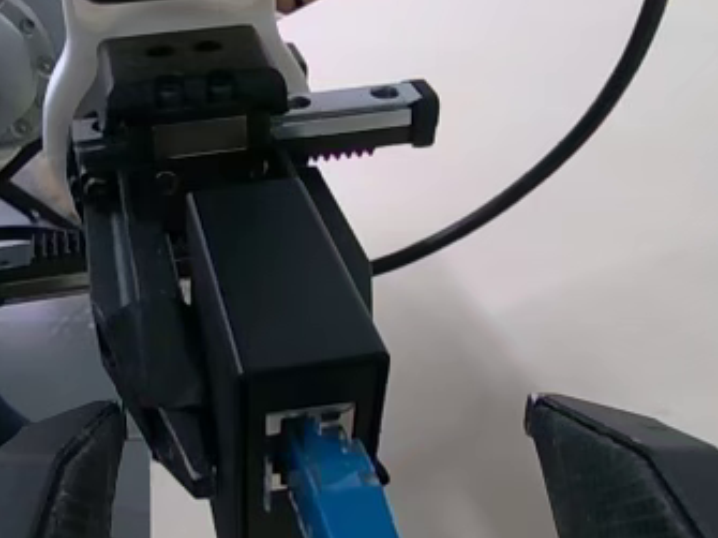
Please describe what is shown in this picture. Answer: The picture shows a black box-shaped device with a blue connector in its port, held by a mechanical gripper with metal rails, while two dark gripper fingers appear at the lower edges in front of a pale surface.
Please give distance of the small black box seen at (286, 391) from pixel (601, 367). Measure in m. Answer: Roughly 0.188 m.
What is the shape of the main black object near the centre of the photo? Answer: It is an elongated rectangular box.
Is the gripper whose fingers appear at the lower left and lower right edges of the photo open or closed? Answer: The gripper is open.
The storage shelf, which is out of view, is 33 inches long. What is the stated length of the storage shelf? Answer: 33 inches
Determine whether the small black box seen at (286, 391) is positioned at a distance of less than 0.2 m from the camera. Answer: Yes.
